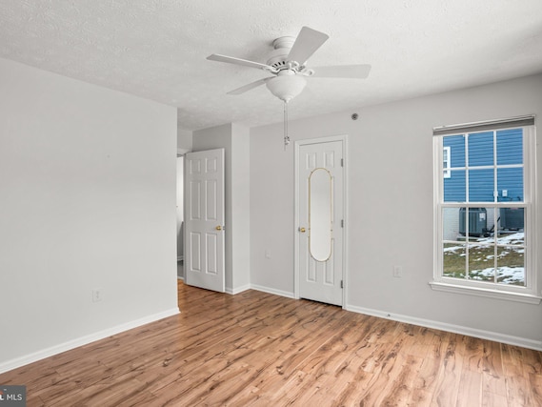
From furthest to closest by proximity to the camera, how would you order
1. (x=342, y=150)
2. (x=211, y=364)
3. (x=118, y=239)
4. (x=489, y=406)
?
(x=342, y=150) → (x=118, y=239) → (x=211, y=364) → (x=489, y=406)

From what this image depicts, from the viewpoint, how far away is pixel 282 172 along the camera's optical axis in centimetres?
461

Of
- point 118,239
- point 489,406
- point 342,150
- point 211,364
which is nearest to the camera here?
point 489,406

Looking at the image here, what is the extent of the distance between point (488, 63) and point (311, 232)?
2.57 meters

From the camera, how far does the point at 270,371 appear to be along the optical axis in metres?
2.57

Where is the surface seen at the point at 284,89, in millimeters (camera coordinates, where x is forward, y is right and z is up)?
(2278, 91, 797)

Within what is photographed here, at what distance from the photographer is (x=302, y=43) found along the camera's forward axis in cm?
179

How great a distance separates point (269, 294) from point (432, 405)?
2.74m

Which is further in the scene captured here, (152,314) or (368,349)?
(152,314)

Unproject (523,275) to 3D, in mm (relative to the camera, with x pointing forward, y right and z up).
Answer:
(3082, 2346, -673)

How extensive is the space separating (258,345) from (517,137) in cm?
310

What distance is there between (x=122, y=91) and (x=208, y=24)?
166 centimetres

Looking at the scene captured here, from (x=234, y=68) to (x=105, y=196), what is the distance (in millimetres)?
1771

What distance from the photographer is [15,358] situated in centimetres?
256

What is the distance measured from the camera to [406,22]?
80.7 inches

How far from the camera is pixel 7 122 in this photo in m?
2.55

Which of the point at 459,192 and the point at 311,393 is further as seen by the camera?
the point at 459,192

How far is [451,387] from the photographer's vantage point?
7.80 ft

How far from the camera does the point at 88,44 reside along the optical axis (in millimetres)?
2297

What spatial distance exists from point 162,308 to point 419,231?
2.99 metres

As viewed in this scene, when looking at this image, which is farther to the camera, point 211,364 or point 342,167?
point 342,167

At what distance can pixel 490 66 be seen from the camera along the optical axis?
2.73 m

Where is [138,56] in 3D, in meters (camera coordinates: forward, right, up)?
(2.50, -1.02, 1.13)
